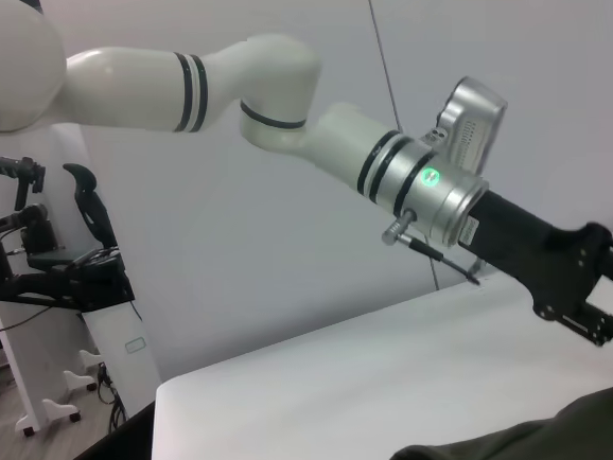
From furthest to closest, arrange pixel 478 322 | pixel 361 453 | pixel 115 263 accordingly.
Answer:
pixel 115 263
pixel 478 322
pixel 361 453

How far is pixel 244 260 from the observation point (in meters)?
0.875

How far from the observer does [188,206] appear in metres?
0.854

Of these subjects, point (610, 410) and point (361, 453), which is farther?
point (361, 453)

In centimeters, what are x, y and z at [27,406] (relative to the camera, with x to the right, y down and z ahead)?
(-161.0, 102.0, 378.3)

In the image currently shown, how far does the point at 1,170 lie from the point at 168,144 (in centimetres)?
135.0

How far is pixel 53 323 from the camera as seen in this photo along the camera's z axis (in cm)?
438.4

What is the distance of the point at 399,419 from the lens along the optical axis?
553mm

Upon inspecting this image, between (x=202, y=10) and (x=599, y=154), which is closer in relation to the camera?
(x=202, y=10)

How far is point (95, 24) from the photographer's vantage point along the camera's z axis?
811mm

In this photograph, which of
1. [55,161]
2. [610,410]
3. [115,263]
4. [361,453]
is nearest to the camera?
[610,410]

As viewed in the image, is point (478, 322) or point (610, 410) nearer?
point (610, 410)

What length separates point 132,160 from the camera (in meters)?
0.836

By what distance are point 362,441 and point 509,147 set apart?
54.7 cm

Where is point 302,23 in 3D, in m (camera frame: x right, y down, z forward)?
(-0.005, -0.270, 0.846)

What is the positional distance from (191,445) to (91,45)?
506mm

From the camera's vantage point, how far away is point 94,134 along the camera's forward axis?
0.827 m

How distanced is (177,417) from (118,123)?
349 millimetres

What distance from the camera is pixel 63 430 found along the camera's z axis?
142.60 inches

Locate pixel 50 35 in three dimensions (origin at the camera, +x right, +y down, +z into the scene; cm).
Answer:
(-16.5, -12.5, 42.2)

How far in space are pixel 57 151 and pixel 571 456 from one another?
491.8 cm

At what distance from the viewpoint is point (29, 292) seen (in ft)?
5.865

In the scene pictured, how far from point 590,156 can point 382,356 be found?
48.1 centimetres
